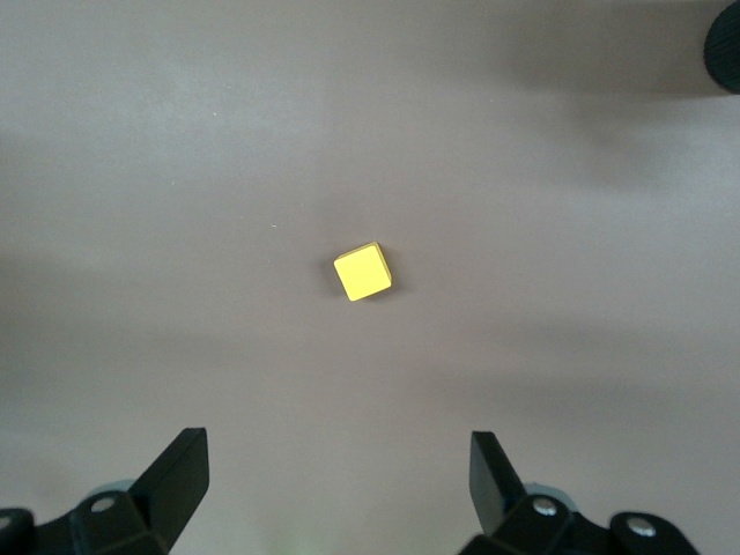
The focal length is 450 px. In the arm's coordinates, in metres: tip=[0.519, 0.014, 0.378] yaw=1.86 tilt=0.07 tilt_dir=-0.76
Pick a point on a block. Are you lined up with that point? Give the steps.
Block: at (364, 272)
Going straight down, the gripper lands at: (378, 287)
Gap right in the image ≈ -0.015 m
Gap up in the image ≈ 0.018 m
Image right, in the arm's axes = (cos(yaw), sin(yaw)) = (cos(1.86), sin(1.86)) = (-0.285, 0.958)
Image up, in the arm's axes = (-sin(yaw), cos(yaw)) = (-0.958, -0.285)
Move = gap right * image right + gap up * image up = -0.015 * (-0.285, 0.958) + 0.018 * (-0.958, -0.285) = (-0.013, -0.019) m
Goal = tip + move = (0.519, 0.014) + (-0.013, -0.019) = (0.506, -0.005) m
Distance to move = sqrt((-0.013)^2 + (-0.019)^2) = 0.023 m
Lined up (within 0.02 m)? 0.023 >= 0.02, so no
